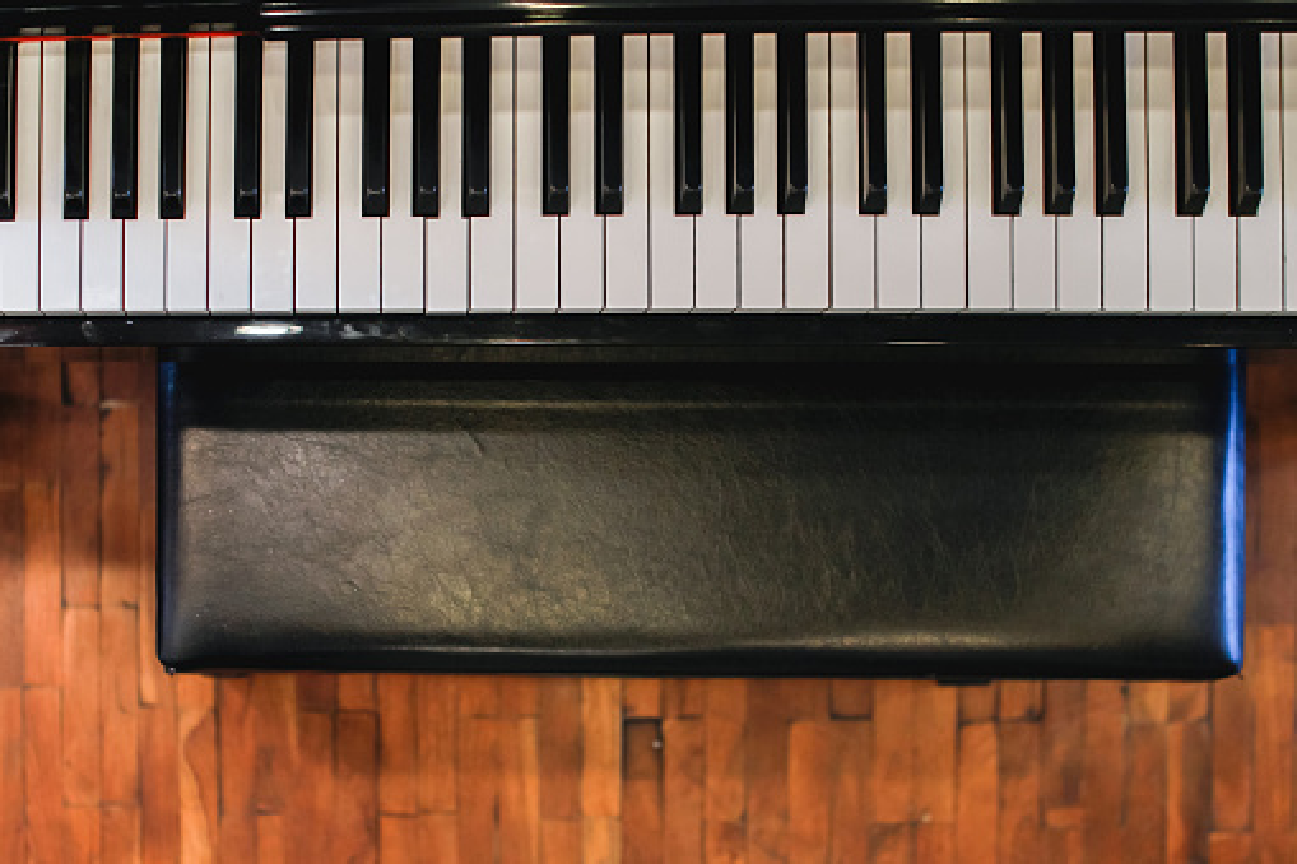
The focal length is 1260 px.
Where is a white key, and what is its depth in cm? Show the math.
Location: (1084, 215)
Endpoints: (1079, 309), (1084, 34)
Span in pixels = √((1084 − 1079)² + (309 − 34)²) = 275 px
Physical span ≈ 15.1 cm
Distance from the camera = focal length × physical span / span in pixels = 1260 × 15.1 / 275 = 69.2 cm
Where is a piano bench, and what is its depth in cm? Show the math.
Location: (702, 521)
Endpoints: (166, 513), (1237, 521)
Span in pixels = √((1237 − 166)² + (521 − 513)²) = 1071 px
Physical span ≈ 65.4 cm
Distance from the camera = focal length × physical span / span in pixels = 1260 × 65.4 / 1071 = 76.9 cm
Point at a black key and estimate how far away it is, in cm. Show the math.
Location: (1244, 123)
Endpoints: (1244, 34), (1244, 215)
Span in pixels = 215 − 34 = 181 px
Physical span ≈ 9.8 cm
Distance from the camera = focal length × physical span / span in pixels = 1260 × 9.8 / 181 = 68.2 cm
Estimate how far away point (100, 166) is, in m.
0.71
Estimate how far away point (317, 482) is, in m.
0.78
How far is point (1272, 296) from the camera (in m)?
0.70
